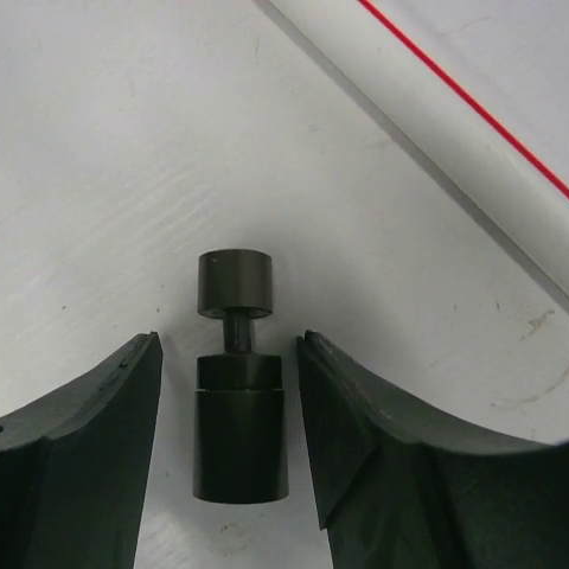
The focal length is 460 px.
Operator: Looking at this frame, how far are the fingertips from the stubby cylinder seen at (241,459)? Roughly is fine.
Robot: The gap between the jaw tips and the stubby cylinder seen at (241,459) is about 4 centimeters.
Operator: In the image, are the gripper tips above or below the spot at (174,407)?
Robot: The gripper tips appear above the spot at (174,407) in the image.
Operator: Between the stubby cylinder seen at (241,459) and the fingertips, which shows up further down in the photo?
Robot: The stubby cylinder seen at (241,459) is further down in the photo.
